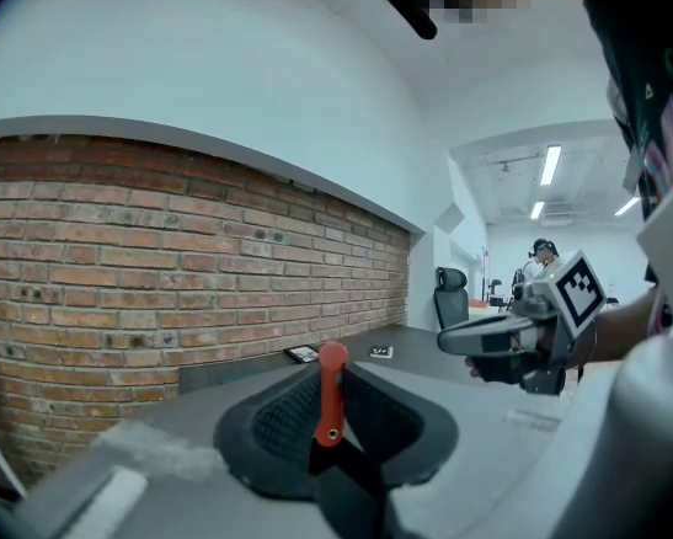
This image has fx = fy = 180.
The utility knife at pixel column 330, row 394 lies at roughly 10 centimeters from the camera.
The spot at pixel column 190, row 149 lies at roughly 43 centimeters from the camera.
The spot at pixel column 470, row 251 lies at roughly 241 centimeters from the camera.
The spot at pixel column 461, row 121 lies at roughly 111 centimeters from the camera.
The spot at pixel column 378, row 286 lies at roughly 109 centimeters from the camera.
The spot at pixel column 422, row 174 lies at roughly 126 centimeters from the camera.
